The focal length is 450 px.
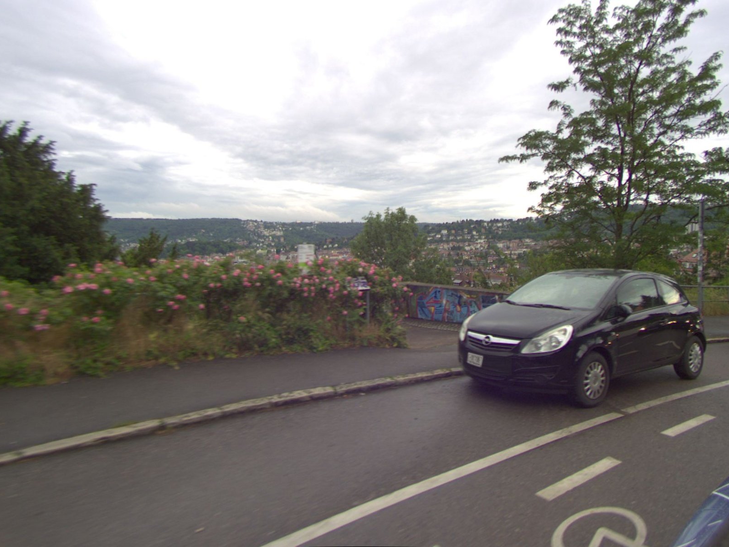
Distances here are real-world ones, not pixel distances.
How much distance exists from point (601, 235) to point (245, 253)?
15727mm

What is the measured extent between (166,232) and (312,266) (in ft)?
50.3

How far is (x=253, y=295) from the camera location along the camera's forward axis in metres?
7.37

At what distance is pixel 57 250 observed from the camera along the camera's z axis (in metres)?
11.2

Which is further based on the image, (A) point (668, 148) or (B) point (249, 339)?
(A) point (668, 148)

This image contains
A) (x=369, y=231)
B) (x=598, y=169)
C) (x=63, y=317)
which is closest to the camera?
(x=63, y=317)

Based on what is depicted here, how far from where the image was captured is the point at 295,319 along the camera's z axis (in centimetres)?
704

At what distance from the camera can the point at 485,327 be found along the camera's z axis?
207 inches

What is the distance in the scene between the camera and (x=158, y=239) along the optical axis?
20.7m

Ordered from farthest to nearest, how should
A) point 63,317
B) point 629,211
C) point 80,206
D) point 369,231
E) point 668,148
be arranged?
point 369,231 > point 629,211 > point 668,148 > point 80,206 > point 63,317

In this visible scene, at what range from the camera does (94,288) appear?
5.45 meters

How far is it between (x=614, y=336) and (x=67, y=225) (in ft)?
41.4

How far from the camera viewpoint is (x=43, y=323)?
199 inches

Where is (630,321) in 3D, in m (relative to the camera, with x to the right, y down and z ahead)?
(3.08, 0.53, 5.25)

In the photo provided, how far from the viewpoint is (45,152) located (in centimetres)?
1223

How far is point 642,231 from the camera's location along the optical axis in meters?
15.0

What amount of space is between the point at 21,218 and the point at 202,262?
6.59m

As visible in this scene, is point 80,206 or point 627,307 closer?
point 627,307

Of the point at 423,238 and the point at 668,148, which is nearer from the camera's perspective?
the point at 668,148

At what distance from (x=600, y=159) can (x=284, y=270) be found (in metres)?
14.2

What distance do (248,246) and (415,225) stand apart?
21.4 meters

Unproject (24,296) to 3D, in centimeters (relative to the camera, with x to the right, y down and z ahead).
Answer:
(-425, 27, 566)

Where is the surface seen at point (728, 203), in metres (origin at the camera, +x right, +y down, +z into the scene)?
(12.62, -2.34, 15.69)
